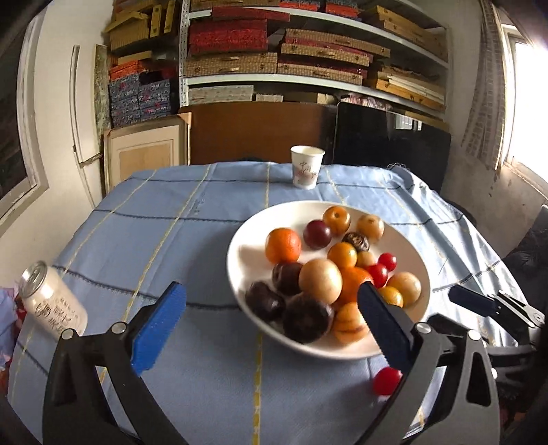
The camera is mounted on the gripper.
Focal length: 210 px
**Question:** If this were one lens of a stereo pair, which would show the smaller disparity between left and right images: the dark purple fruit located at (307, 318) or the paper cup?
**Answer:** the paper cup

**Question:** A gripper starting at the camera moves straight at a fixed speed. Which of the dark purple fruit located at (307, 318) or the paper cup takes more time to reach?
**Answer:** the paper cup

